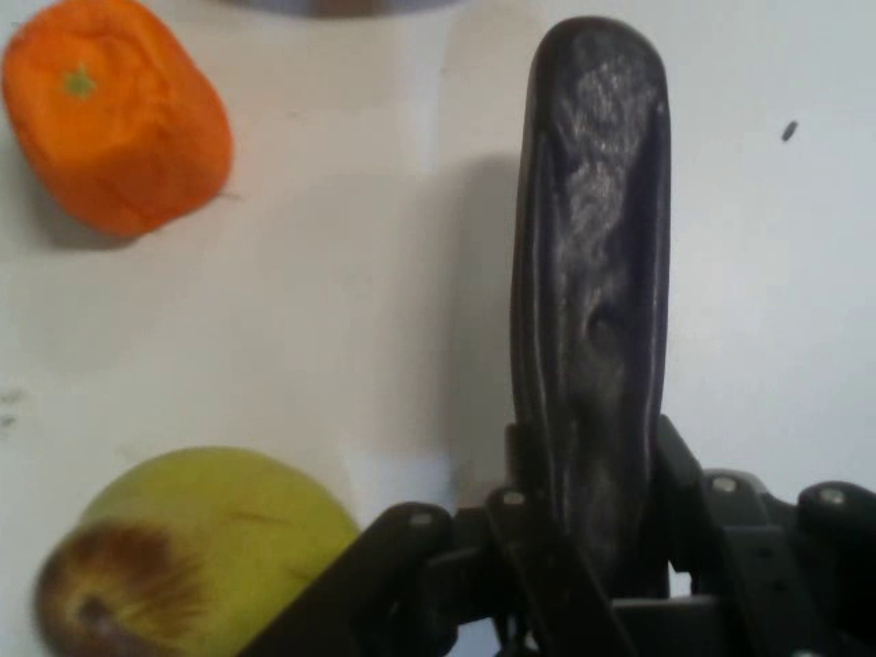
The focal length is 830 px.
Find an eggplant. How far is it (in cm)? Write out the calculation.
Position in the image: (591, 240)
Edges: (512, 305), (667, 307)
Size in pixels = √((667 − 512)² + (307 − 305)²) = 155 px
Actual size ≈ 3.3 cm
Distance from the camera = focal length × actual size / size in pixels = 830 × 3.3 / 155 = 17.7 cm
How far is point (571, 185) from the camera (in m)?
0.18
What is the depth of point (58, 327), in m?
0.25
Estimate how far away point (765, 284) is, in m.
0.27
